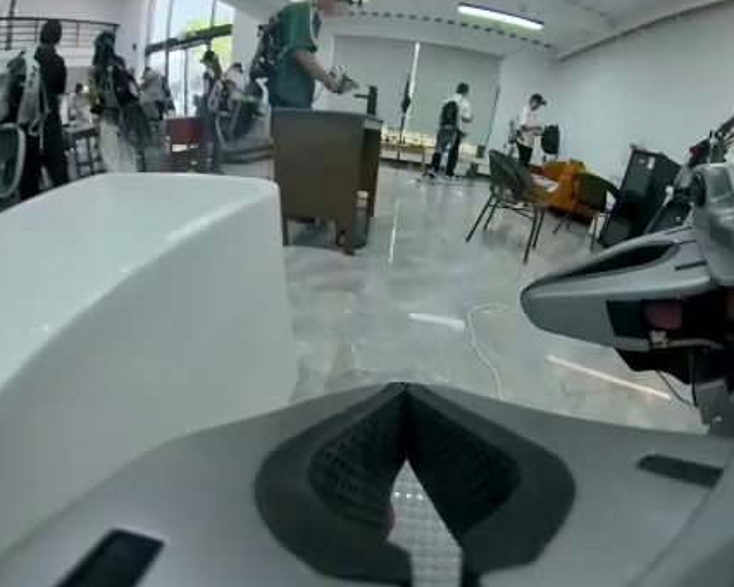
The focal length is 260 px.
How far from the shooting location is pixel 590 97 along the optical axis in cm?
221.5

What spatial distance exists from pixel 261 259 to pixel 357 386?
508 millimetres

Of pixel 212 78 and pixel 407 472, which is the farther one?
pixel 212 78

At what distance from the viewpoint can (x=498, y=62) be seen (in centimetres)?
288.0

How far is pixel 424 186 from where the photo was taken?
3187 millimetres

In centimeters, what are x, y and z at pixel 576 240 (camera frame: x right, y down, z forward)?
(208.1, -48.6, 206.8)

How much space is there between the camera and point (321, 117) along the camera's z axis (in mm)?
1063

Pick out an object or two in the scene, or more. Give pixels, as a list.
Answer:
- tub (64, 319)

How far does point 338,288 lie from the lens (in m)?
1.22

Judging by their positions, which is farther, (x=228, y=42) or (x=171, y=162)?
(x=228, y=42)

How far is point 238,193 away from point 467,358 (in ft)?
2.85

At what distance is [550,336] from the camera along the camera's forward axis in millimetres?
994

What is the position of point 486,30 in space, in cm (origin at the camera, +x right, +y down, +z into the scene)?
(178.5, -415.1, 259.0)

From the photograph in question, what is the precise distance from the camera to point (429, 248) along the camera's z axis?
1627 mm

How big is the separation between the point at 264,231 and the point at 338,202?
905 mm

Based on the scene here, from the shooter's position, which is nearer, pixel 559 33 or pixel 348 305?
pixel 348 305

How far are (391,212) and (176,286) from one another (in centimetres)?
204.0

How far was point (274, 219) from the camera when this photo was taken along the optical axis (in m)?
0.51
